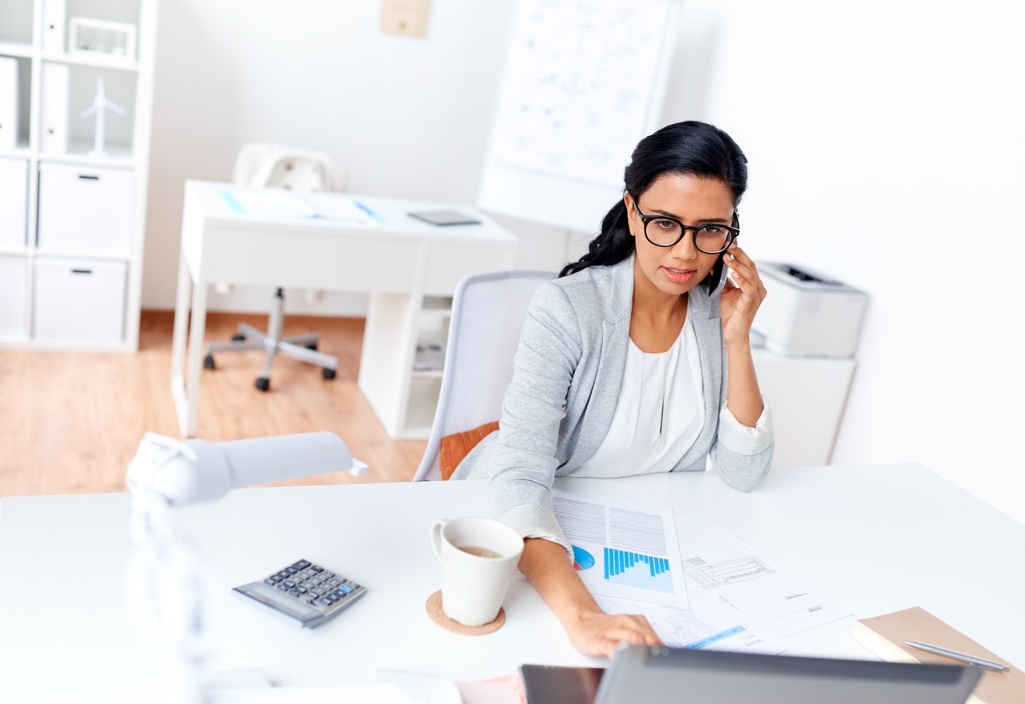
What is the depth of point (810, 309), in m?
2.590
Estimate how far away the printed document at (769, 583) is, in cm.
109.7
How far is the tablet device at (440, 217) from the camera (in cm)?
315.2
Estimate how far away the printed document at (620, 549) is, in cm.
113.6
